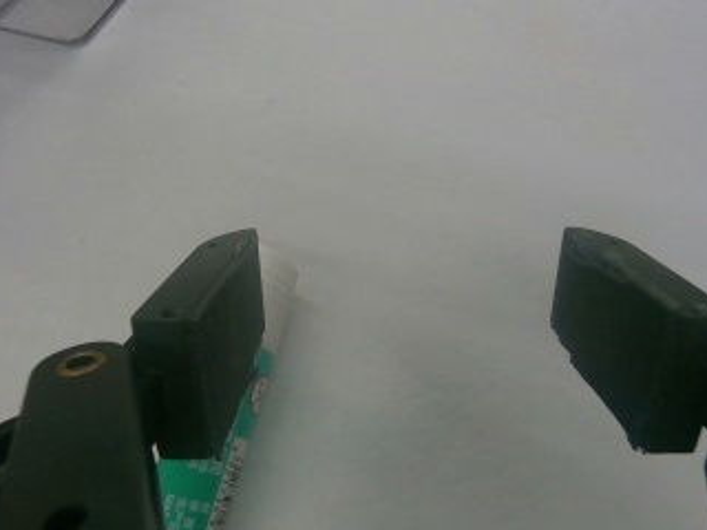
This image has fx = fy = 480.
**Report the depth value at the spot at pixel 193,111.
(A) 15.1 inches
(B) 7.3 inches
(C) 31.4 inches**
(B)

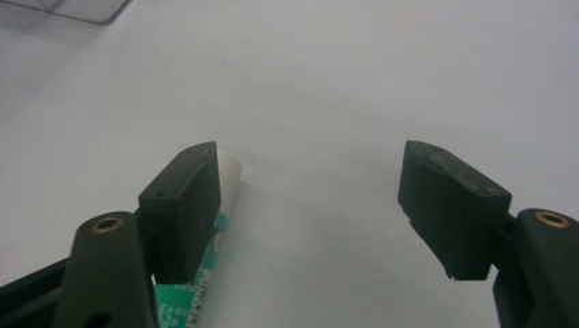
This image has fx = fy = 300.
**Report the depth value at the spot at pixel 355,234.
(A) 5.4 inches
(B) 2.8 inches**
(A)

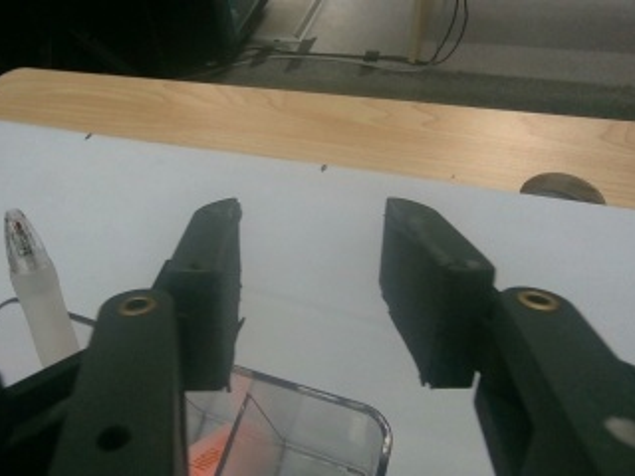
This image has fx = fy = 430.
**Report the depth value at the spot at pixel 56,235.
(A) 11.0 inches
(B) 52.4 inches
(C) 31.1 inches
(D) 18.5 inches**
(A)

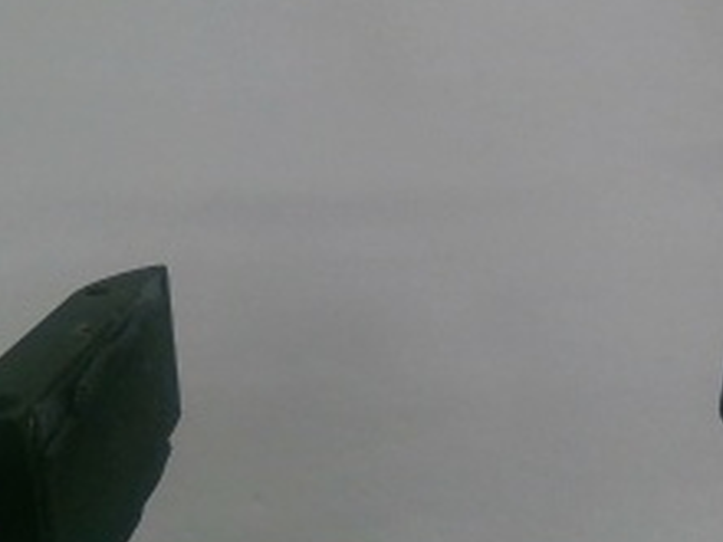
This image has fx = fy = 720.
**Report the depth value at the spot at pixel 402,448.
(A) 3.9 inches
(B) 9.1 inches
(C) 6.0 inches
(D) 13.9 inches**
(C)

